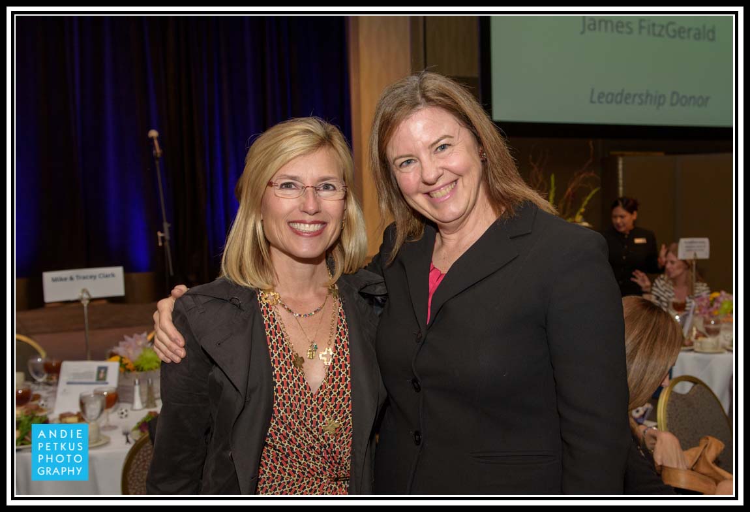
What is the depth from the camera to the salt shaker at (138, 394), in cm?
301.8
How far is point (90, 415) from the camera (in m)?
2.641
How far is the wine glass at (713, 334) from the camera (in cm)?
437.1
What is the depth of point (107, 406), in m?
2.859
